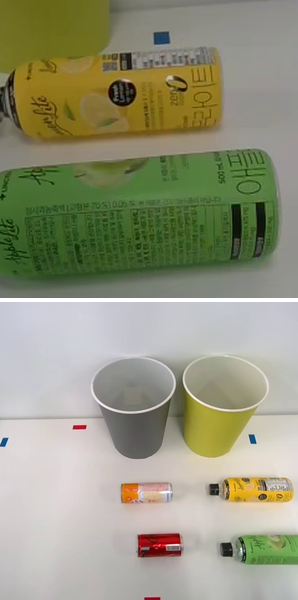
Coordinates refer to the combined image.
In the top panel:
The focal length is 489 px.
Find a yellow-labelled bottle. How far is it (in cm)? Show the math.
Position in the image: (113, 96)
Edge pixels: (90, 56), (97, 132)
Size in pixels = √((97 - 90)² + (132 - 56)²) = 76 px
Real size ≈ 6.0 cm
Depth = focal length · real size / size in pixels = 489 · 6.0 / 76 = 38.6 cm
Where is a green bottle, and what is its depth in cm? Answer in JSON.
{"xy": [127, 213], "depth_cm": 25.4}
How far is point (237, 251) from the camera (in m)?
0.27
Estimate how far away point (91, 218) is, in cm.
25.3
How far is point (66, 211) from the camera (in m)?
0.25
